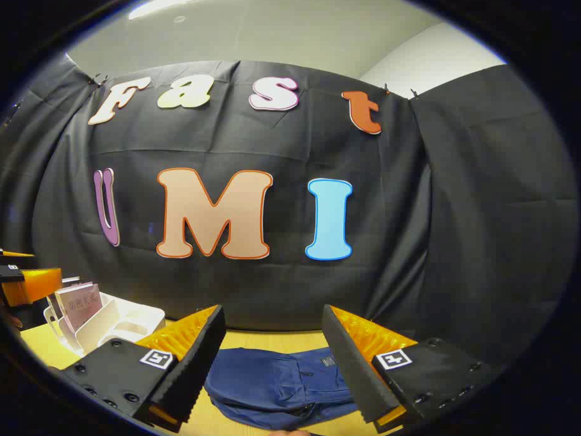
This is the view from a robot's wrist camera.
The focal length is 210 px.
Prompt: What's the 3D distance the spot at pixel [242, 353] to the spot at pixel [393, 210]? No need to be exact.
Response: 77 centimetres

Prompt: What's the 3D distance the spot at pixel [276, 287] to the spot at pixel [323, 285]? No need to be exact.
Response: 16 centimetres

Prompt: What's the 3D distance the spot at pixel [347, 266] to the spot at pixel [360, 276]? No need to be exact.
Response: 7 centimetres

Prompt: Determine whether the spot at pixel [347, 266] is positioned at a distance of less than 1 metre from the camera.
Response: yes

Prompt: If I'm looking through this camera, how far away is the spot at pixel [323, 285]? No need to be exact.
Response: 64 centimetres

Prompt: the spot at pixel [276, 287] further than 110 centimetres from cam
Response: no

